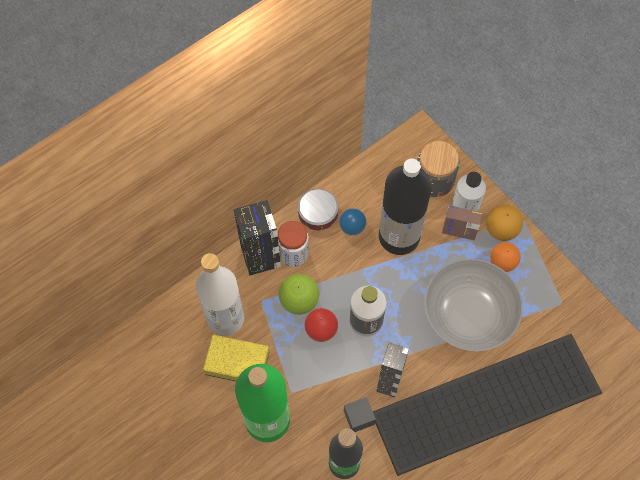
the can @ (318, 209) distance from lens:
2.01 m
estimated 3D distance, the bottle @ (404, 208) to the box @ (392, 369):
0.30 m
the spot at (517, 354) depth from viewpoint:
1.92 m
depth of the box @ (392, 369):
1.72 m
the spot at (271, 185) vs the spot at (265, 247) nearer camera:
The spot at (265, 247)
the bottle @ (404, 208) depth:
1.80 m
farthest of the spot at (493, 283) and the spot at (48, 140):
The spot at (493, 283)
